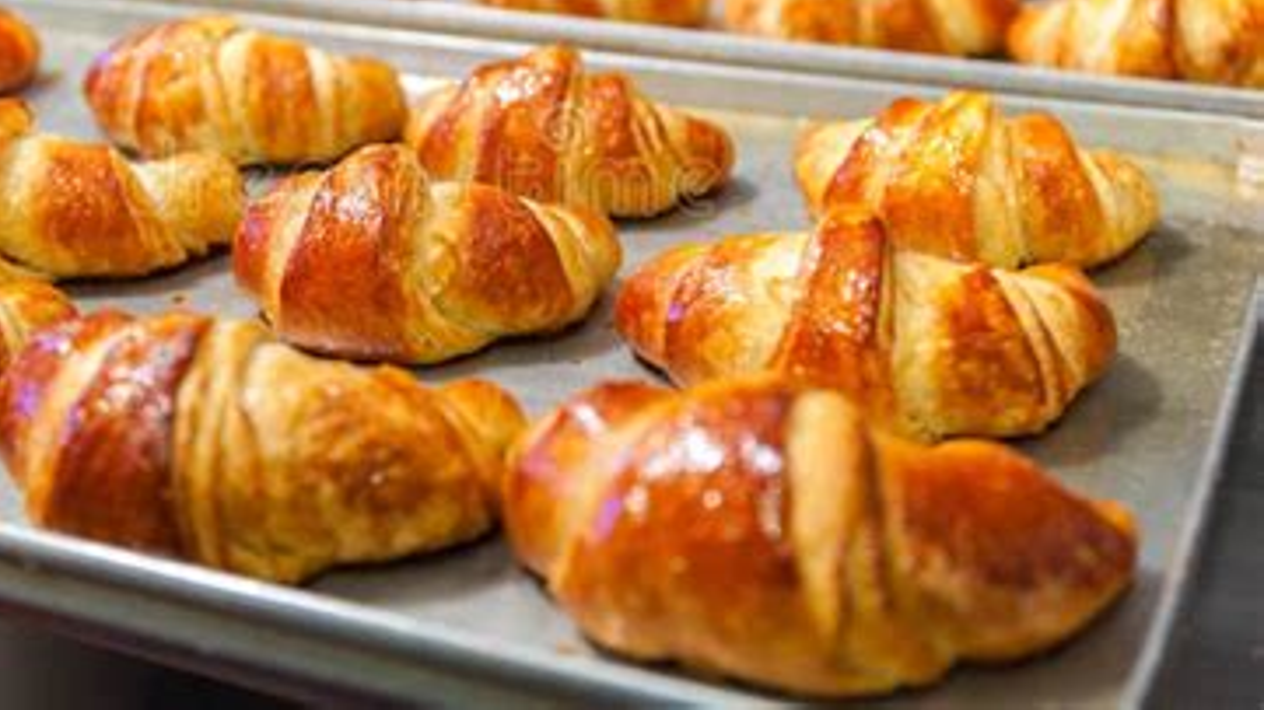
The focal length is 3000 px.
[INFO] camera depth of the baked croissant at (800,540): 61 centimeters.
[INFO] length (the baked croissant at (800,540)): 13 centimeters.
